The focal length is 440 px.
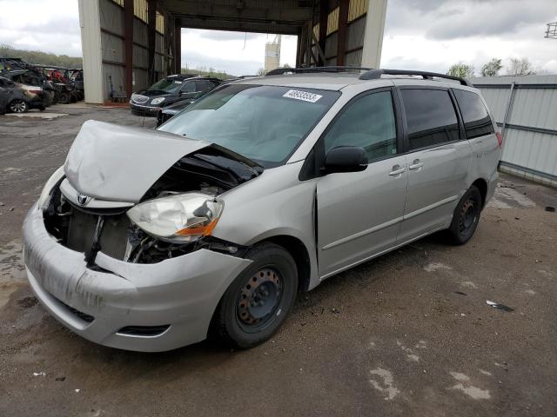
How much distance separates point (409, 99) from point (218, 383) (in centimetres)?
280

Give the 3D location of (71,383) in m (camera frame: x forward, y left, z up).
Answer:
(2.43, 1.15, -0.97)

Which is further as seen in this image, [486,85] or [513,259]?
[486,85]

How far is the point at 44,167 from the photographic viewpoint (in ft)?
24.9

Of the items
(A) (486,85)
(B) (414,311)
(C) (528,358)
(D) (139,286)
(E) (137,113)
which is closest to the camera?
(D) (139,286)

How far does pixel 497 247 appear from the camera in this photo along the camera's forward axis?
201 inches

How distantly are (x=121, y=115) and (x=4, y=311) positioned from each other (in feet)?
53.8

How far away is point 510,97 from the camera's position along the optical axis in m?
10.0

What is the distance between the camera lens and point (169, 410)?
229 cm

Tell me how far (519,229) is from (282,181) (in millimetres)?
4485

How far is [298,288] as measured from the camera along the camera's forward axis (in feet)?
10.4

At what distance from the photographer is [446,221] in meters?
4.55

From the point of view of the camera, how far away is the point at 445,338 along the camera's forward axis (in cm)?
312

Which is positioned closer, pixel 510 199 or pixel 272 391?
pixel 272 391

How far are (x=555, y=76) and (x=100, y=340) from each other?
32.1 feet

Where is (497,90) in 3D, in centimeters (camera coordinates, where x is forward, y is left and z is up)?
(1048, -525, 283)

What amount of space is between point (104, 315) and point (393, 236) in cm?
245

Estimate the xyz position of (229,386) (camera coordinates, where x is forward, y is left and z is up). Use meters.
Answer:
(2.49, 0.28, -1.01)

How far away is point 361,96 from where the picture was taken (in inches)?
134

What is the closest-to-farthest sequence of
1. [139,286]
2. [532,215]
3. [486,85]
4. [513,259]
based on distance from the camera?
[139,286] < [513,259] < [532,215] < [486,85]

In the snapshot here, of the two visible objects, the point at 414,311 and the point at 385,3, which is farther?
the point at 385,3

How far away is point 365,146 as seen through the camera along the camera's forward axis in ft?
11.1

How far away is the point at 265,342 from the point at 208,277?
809mm
